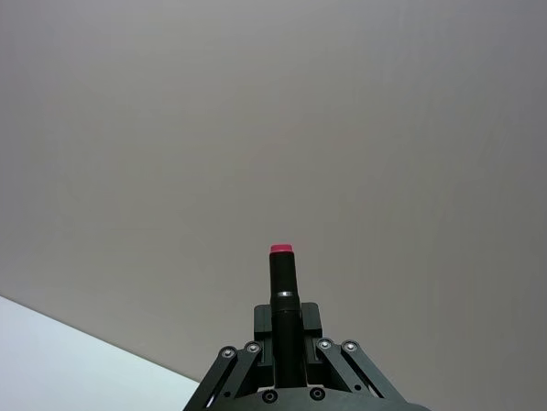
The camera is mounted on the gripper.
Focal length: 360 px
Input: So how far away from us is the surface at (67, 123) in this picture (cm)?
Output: 50.5 cm
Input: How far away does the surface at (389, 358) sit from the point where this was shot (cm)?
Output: 35.2 cm
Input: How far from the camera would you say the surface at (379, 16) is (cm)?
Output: 33.8 cm
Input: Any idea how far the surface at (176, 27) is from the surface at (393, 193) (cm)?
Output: 31.3 cm
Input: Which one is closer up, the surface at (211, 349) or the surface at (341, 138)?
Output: the surface at (341, 138)
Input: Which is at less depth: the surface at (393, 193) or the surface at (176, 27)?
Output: the surface at (393, 193)
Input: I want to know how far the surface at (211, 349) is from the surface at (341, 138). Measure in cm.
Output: 29.6 cm
